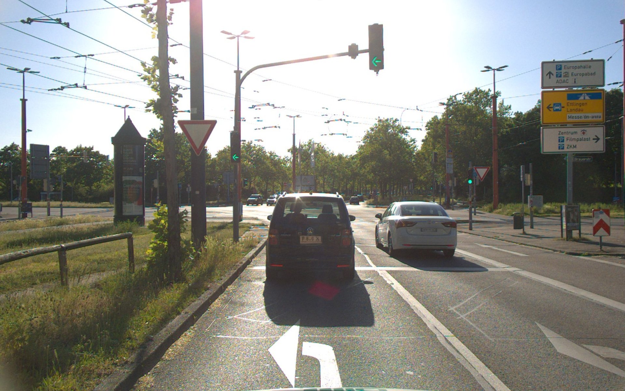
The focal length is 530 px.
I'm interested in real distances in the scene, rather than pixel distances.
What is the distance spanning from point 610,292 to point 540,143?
11795 millimetres

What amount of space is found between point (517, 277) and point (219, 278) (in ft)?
19.4

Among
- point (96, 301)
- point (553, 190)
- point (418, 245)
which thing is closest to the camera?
point (96, 301)

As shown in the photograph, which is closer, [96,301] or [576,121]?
[96,301]

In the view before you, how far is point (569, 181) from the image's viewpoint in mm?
67950

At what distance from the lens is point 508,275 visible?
10.8 meters

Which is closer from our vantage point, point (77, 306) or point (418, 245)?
point (77, 306)

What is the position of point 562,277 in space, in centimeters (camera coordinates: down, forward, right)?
(160, 1033, 481)

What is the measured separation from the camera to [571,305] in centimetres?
777

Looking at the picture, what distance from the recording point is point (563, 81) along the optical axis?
63.5 feet

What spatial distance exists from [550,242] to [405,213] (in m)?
7.09

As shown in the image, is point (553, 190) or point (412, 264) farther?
point (553, 190)

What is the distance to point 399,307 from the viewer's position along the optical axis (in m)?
7.56

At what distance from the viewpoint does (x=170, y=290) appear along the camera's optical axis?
773 cm

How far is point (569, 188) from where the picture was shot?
6676cm

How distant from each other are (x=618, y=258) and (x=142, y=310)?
12.5 metres

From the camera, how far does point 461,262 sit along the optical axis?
13042 millimetres

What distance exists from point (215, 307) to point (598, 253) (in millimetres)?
11881

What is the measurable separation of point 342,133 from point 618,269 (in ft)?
74.9

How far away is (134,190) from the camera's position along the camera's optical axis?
87.5 feet

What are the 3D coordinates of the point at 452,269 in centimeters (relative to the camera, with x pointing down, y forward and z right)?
(161, 1151, 296)

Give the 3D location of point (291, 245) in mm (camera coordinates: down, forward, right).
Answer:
(907, 9427, -470)

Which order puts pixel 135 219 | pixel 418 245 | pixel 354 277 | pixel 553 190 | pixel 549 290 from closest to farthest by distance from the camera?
pixel 549 290 → pixel 354 277 → pixel 418 245 → pixel 135 219 → pixel 553 190
